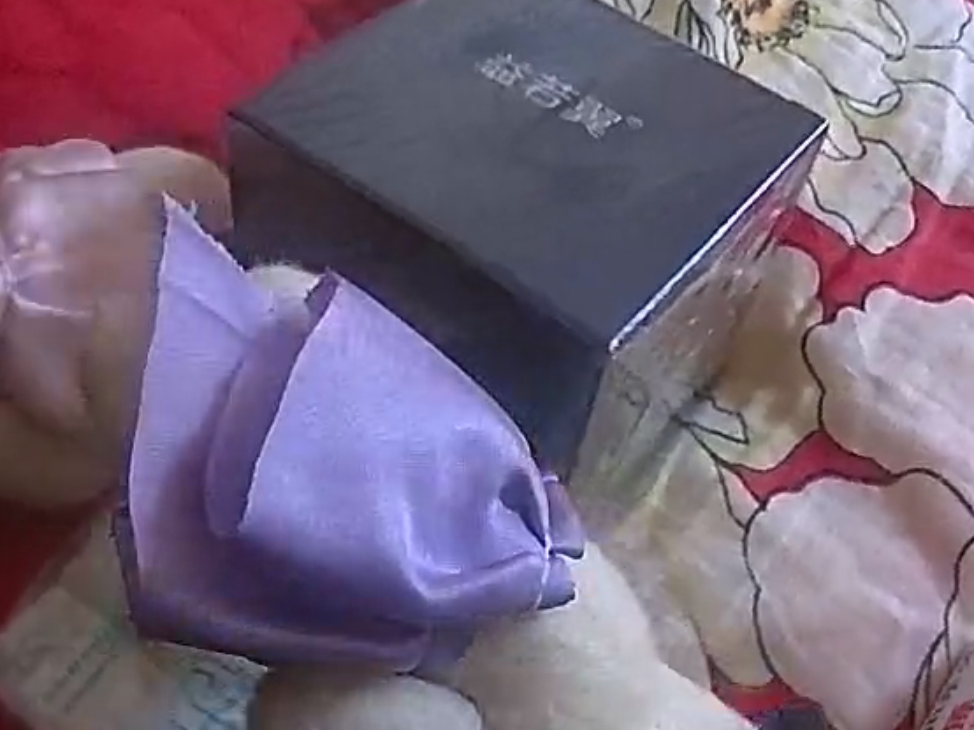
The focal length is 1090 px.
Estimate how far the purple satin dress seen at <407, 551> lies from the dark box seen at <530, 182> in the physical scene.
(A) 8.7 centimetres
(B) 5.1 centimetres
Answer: (A)
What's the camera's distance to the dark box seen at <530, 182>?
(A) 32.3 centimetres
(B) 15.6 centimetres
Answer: (B)
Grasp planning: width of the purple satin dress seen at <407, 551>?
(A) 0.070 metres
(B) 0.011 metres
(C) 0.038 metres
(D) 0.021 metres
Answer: (C)
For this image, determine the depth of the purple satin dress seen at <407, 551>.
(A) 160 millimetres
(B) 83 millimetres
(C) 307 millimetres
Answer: (B)
